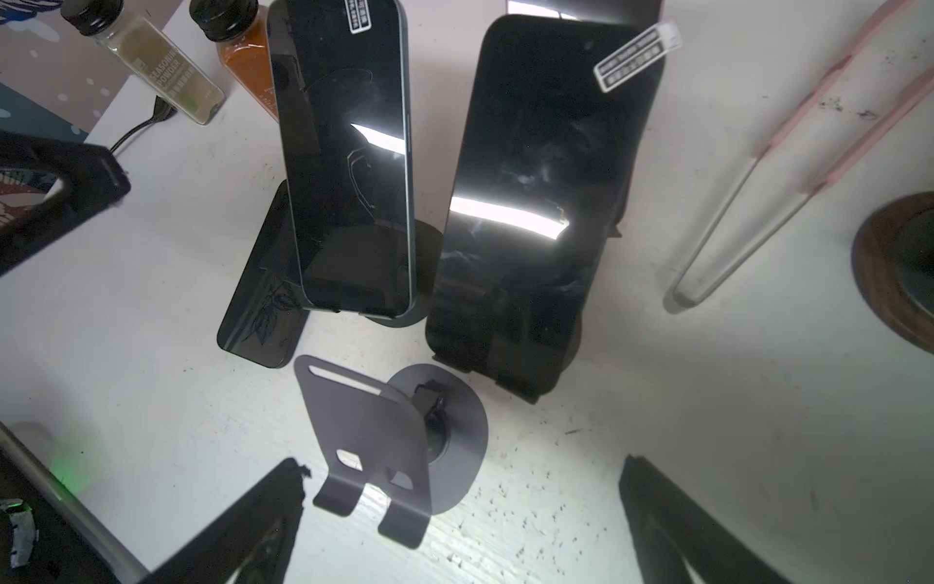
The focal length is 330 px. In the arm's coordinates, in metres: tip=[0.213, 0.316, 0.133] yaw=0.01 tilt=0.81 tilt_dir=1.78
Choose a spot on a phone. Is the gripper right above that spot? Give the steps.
Phone: pixel (338, 57)
Where the gripper would land: (503, 436)
Offset right in the picture ≈ -0.057 m
Offset up in the picture ≈ 0.163 m
Picture right, in the arm's axes = (cos(yaw), sin(yaw)) = (cos(0.01), sin(0.01)) = (1.000, 0.010)
Picture up, in the arm's axes = (-sin(yaw), cos(yaw)) = (-0.010, 1.000)
Move = offset right · picture right + offset up · picture up = -0.057 · (1.000, 0.010) + 0.163 · (-0.010, 1.000) = (-0.059, 0.162) m
Goal = tip + move = (0.213, 0.316) + (-0.059, 0.162) = (0.154, 0.478) m
Length of the move = √((-0.059)² + 0.162²) = 0.172 m
Lined up (within 0.02 m)? 0.172 ≥ 0.02, so no
